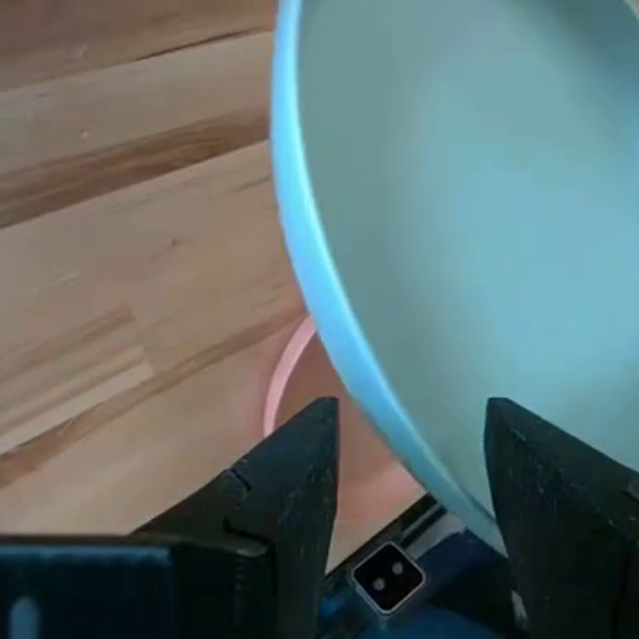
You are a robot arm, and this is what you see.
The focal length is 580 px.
Along the approach axis, how far is the peach-orange plate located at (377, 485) ahead of the jaws?
25.6cm
What planar move lines the claw up with the peach-orange plate, no forward motion?
left 0.4cm / down 19.7cm
